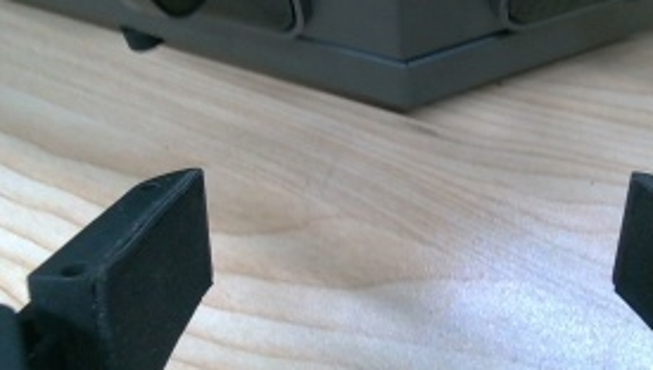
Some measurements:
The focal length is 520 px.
Of the point at (409, 292) and the point at (72, 224), which sits deeper in the scene?
The point at (72, 224) is further.
Estimate the camera's range to the point at (20, 167). A rough figure will do.
Somewhere near 0.20 meters.
depth of the point at (452, 364)
A rough figure will do.
Maybe 0.14 meters.
Could you estimate how far the point at (10, 212) is from the camera? A rough figure will do.
I'd estimate 0.19 meters.
